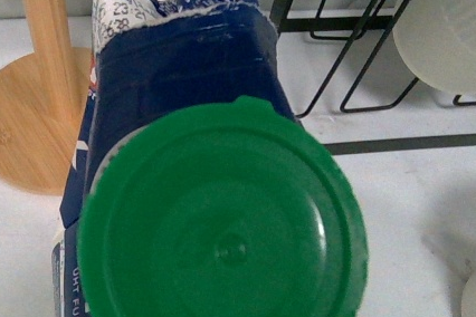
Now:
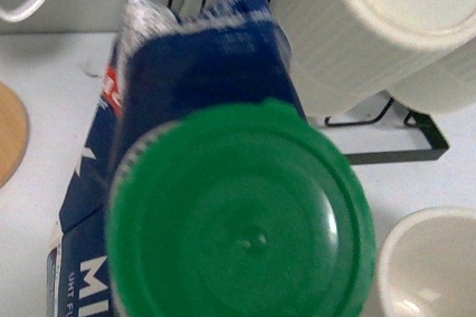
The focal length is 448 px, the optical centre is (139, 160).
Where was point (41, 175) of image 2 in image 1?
hidden
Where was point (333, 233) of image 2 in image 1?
moved
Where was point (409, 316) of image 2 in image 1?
out of view
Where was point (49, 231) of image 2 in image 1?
hidden
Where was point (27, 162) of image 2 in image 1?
hidden
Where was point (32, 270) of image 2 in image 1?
hidden
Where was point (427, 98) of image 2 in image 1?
out of view
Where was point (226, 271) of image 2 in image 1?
on the gripper
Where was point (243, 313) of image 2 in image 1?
on the gripper
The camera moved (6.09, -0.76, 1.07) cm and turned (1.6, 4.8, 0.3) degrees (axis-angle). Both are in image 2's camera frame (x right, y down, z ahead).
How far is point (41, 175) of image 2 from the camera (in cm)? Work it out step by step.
In image 1: hidden, so can't triangulate
Depth by eye: about 29.0 cm
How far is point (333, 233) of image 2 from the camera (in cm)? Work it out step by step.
In image 1: it moved, so can't triangulate
Depth by eye: about 6.3 cm
